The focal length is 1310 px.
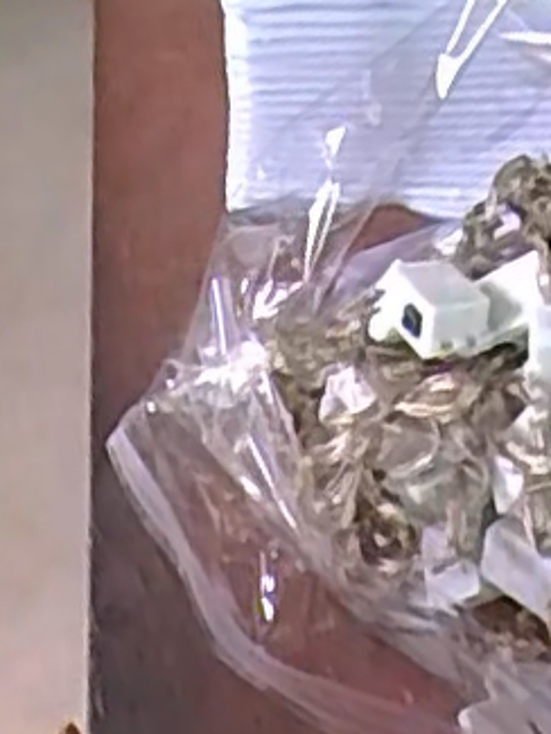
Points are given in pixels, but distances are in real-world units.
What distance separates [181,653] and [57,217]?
1174mm

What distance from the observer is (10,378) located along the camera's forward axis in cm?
148.2

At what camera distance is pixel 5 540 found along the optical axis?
1.34 m

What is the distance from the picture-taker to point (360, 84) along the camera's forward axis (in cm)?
44.8

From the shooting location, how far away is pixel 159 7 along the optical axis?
61.1cm

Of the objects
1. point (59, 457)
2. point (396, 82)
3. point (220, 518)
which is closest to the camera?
point (220, 518)

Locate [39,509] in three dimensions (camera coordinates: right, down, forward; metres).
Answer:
(-0.244, 0.147, 1.359)

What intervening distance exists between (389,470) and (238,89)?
0.17 meters

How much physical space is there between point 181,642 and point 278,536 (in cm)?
5.0

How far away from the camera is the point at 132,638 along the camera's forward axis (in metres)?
0.37

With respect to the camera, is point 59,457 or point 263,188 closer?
point 263,188

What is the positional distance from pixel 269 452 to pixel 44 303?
116.9 cm

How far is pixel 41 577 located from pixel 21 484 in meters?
0.13

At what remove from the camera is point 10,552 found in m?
1.32

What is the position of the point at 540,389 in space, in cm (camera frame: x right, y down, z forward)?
(6.1, 0.5, 30.1)

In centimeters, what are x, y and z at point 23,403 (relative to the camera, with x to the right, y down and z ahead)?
(-27.9, 4.0, 145.9)

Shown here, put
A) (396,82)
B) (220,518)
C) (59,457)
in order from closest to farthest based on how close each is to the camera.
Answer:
(220,518), (396,82), (59,457)

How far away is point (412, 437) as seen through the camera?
0.33m

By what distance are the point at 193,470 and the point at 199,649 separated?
5.2 centimetres

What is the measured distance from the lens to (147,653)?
0.37 metres

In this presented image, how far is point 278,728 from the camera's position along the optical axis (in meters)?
0.35

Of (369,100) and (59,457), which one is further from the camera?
(59,457)
